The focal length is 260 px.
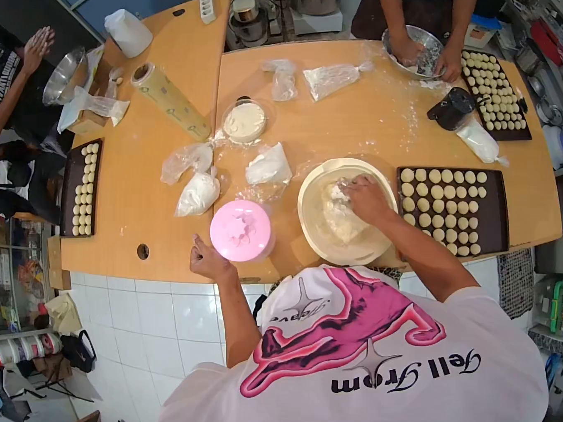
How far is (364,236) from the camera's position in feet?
1.944

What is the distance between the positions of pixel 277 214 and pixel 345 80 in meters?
0.419

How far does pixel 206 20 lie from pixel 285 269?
94.7 centimetres

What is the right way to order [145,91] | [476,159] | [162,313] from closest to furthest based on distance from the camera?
[145,91] → [476,159] → [162,313]

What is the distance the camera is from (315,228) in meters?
0.613

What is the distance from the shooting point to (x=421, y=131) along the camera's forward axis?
610 millimetres

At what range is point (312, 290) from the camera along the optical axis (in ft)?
1.282

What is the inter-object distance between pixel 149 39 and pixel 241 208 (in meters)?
0.894

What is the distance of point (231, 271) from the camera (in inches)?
19.10

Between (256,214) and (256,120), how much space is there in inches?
11.57

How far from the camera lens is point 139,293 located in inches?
54.84

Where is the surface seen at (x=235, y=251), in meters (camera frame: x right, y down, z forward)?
(-0.085, 0.077, 0.471)

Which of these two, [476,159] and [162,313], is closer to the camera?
[476,159]

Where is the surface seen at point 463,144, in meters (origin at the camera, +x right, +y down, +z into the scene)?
(0.527, -0.190, 0.583)

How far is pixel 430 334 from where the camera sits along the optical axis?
0.681ft

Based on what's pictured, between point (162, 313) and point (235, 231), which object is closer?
point (235, 231)

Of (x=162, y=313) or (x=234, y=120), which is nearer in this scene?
(x=234, y=120)

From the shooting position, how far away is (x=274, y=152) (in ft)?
1.945

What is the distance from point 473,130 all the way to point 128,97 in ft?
3.886

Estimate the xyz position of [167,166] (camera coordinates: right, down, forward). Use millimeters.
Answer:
(-321, -122, 657)

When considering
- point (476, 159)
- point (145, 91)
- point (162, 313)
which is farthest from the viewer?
point (162, 313)

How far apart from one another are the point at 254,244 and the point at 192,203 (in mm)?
236

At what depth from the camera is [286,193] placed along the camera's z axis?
636 mm
